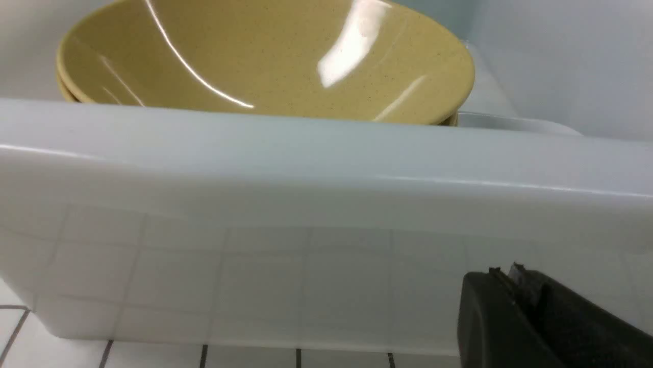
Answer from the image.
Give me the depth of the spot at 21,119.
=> About 127 millimetres.
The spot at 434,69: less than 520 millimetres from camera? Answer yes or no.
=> Yes.
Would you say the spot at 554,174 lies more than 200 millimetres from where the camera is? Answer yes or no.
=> No.
